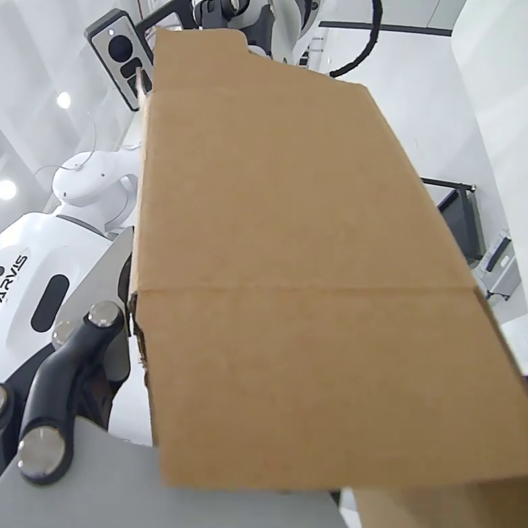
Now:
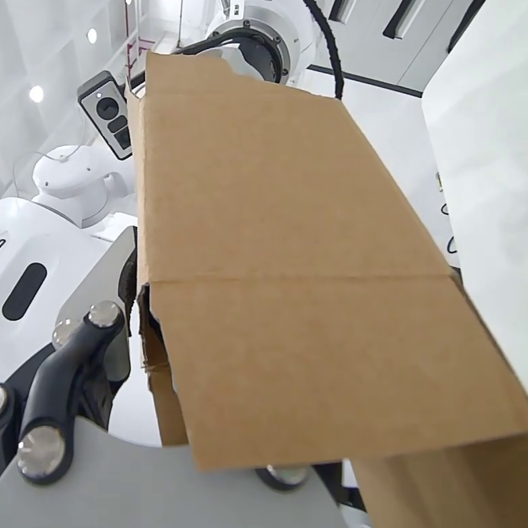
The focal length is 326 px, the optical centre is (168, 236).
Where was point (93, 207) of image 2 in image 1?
[113, 211]
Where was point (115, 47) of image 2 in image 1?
hidden
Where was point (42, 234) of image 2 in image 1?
[61, 246]
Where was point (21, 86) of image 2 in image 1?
[48, 95]
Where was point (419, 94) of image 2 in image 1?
[448, 32]
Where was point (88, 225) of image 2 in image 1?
[110, 228]
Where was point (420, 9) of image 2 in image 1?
out of view
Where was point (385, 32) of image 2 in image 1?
out of view
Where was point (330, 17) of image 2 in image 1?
out of view
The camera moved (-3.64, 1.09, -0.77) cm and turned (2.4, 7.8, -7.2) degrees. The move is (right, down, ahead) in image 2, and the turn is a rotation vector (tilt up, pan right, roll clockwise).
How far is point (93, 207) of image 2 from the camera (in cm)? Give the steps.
Same point in image 1: (113, 211)
Lens distortion: small
Without the rotation = (113, 211) rotated by (-2.4, -7.8, 7.2) degrees = (69, 214)
Parallax in x = 69 − 93 = -24 px
Pixels from centre = 69 − 168 = -99 px
Depth = (focal length × move right − pixels from centre × move ahead) / parallax = (326 × (-3.64) − (-99) × (-0.77)) / (-24) = (-1186.64 − 76.23) / (-24) = -1262.87 / (-24) = 52.6 cm
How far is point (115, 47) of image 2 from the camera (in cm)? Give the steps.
Same point in image 1: hidden, so can't triangulate
Depth by eye ≈ 572.3 cm
